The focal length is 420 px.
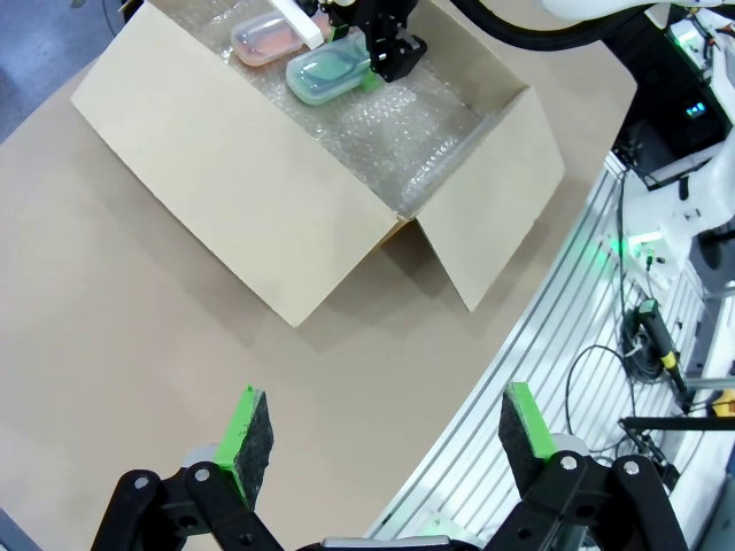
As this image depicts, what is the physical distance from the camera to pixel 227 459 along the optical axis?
0.098 metres

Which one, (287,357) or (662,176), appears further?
(662,176)

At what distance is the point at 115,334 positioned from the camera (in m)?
0.346

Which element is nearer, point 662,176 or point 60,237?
point 60,237

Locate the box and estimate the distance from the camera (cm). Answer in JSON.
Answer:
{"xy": [265, 207], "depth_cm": 34.0}

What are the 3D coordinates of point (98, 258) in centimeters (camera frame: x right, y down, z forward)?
(-26.6, -2.3, 35.2)

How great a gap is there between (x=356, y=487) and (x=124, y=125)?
0.420 meters

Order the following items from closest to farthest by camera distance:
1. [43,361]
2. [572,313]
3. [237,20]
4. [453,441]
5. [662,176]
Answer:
[43,361] → [237,20] → [453,441] → [572,313] → [662,176]

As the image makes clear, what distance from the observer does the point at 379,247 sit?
1.447 feet

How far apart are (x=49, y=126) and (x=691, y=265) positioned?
4.317ft

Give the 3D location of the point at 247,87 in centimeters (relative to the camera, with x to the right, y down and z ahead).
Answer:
(-10.3, -16.8, 32.4)

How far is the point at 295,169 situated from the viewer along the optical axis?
0.335 meters

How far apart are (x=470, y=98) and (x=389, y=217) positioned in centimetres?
26.7

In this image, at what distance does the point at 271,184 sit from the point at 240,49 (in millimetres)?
204

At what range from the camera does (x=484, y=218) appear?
1.278 ft

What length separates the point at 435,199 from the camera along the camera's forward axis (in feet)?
1.134

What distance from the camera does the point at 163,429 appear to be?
1.131 feet

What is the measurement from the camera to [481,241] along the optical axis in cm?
39.2
